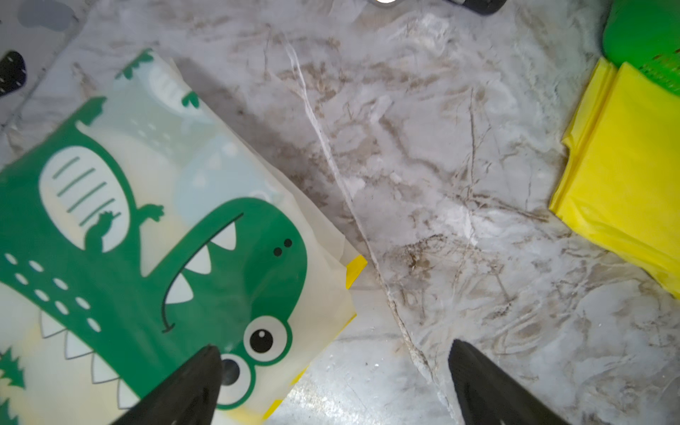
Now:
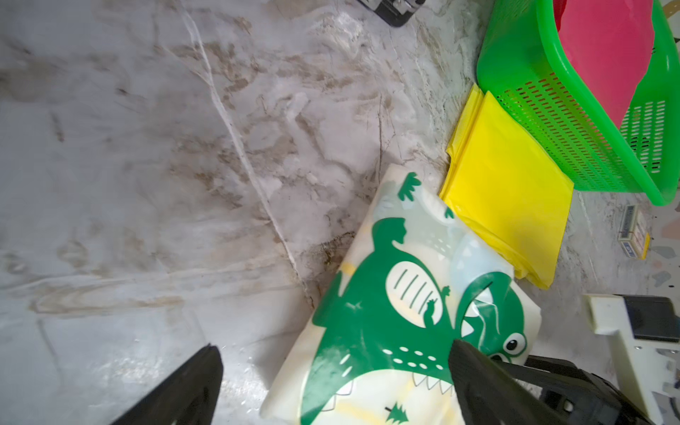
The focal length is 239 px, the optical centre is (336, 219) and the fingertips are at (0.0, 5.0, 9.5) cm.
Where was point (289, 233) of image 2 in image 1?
[372, 232]
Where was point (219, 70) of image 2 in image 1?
[312, 85]
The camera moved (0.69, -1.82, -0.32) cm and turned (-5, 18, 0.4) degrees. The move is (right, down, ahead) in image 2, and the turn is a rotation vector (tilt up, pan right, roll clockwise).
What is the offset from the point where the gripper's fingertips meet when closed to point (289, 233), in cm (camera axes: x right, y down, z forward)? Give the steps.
Match in image 1: (372, 232)
Lens distortion: small
Corrected for the turn = (372, 232) rotated by (5, -18, -0.4) degrees = (296, 211)
Disparity in y = 211 − 233 = -22 px
Pixels from centre = 211 − 219 = -8 px
Depth = (focal length × move down − pixels from centre × move ahead) ÷ disparity = (239 × (-1.82) − (-8) × (-0.32)) ÷ (-22) = (-434.98 − 2.56) ÷ (-22) = -437.54 ÷ (-22) = 19.9 cm
Right of the camera = (x − centre x) × depth ÷ focal length = (289 − 336) × 19.9 ÷ 239 = -3.9 cm
Down from the camera = (y − centre y) × depth ÷ focal length = (233 − 219) × 19.9 ÷ 239 = 1.2 cm
Offset = (right, down, depth) − fingertips = (-3.9, 1.2, 19.9) − (0.0, 5.0, 9.5) = (-3.9, -3.8, 10.4) cm
Would closing now pinch that exact spot? no
